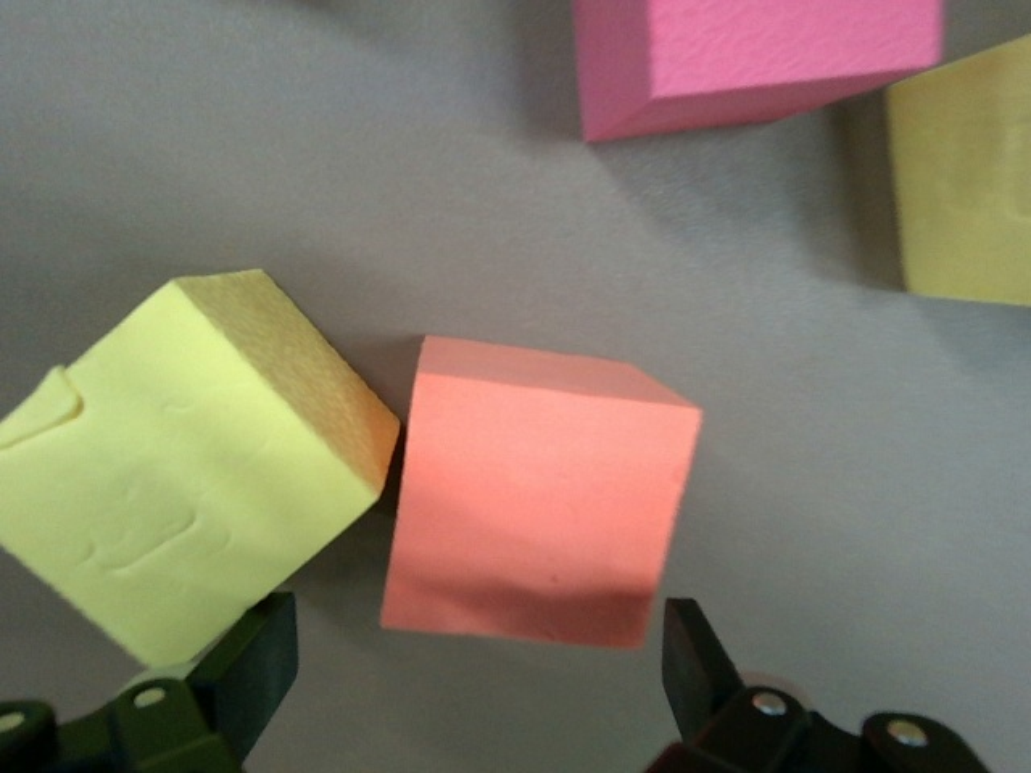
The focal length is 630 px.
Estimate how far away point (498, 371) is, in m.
0.14
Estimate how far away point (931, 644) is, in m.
0.23
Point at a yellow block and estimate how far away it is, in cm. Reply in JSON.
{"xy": [176, 469], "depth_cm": 11.8}
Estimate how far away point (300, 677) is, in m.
0.20
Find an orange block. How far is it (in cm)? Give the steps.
Pixel: (540, 491)
Endpoints: (402, 480), (675, 518)
Size in pixels = √((675 - 402)² + (518 - 480)²) = 276 px
Actual size ≈ 6.0 cm
Distance = focal length × actual size / size in pixels = 630 × 6.0 / 276 = 13.7 cm
